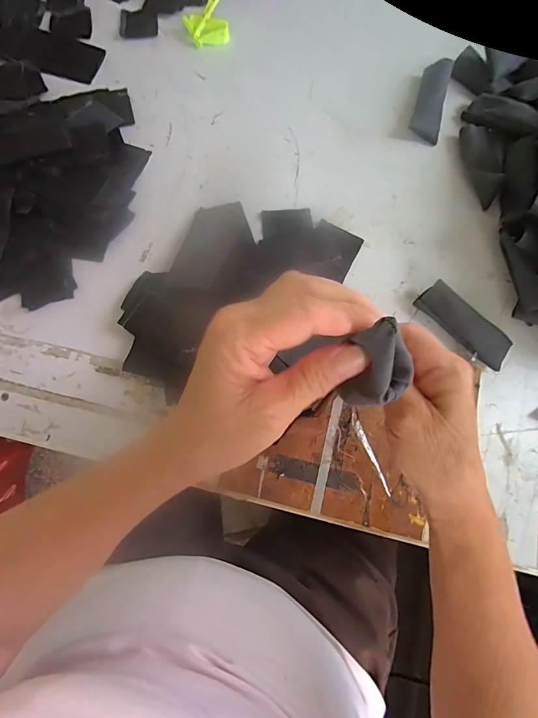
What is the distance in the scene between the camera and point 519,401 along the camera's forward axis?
388 millimetres

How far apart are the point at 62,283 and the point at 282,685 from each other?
418 millimetres

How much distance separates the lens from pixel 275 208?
0.44 metres

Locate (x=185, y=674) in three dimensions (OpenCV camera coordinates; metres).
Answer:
(-0.056, 0.210, 0.252)

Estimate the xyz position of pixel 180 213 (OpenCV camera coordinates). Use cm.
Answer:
(-10.3, -16.9, 43.8)

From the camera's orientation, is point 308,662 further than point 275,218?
No

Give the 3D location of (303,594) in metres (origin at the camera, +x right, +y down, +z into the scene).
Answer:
(0.035, 0.239, 0.384)

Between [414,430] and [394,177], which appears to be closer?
[414,430]

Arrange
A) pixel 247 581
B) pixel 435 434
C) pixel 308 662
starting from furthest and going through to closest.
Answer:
pixel 247 581, pixel 308 662, pixel 435 434

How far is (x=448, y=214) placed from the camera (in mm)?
441

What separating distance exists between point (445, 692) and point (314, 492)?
158 millimetres

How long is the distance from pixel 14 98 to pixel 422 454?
1.908ft

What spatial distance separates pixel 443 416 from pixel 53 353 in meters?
0.37

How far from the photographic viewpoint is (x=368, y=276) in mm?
422

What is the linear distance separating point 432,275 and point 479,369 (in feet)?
0.38

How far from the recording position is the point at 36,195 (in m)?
0.42

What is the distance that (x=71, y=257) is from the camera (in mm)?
415

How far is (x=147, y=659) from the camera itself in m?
0.26

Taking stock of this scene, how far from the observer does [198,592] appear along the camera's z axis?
1.041ft

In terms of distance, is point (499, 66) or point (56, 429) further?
point (499, 66)

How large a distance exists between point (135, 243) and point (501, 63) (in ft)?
1.60

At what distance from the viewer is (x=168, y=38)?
511mm

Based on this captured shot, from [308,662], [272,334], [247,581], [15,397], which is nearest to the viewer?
[272,334]
